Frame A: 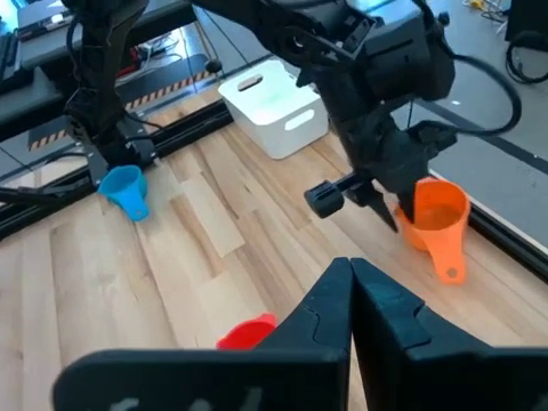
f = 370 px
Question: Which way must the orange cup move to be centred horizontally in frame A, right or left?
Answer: Left.

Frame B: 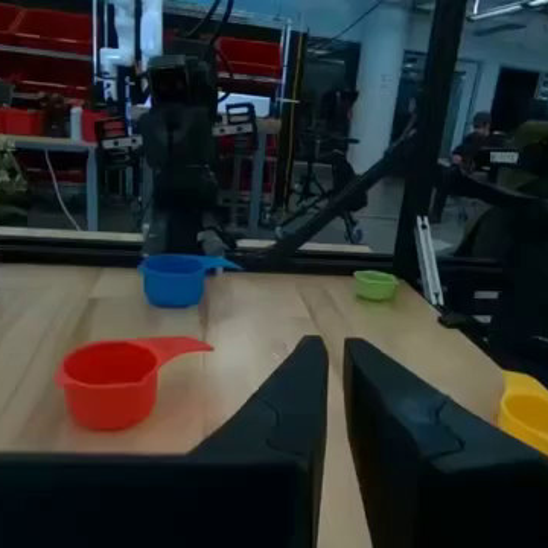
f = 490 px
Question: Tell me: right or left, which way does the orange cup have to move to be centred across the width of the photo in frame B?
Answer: Right.

